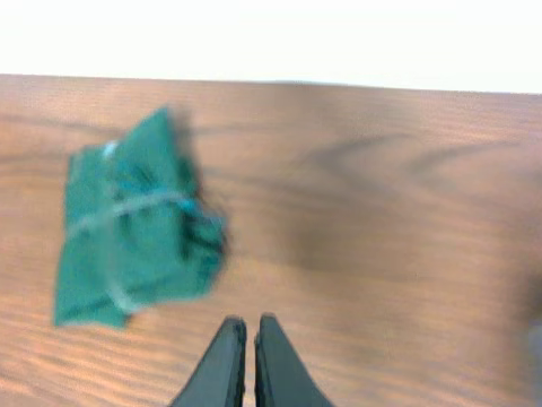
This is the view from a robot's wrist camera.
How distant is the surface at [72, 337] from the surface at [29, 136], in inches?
My estimate is 9.8 inches.
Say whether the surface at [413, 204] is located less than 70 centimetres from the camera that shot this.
yes
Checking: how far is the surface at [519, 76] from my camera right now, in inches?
Looks like 14.3 inches.
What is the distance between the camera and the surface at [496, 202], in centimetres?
Roughly 33.8 centimetres from the viewpoint.
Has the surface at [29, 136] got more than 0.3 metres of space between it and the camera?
yes
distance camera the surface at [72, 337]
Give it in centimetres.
It's roughly 31.6 centimetres from the lens.
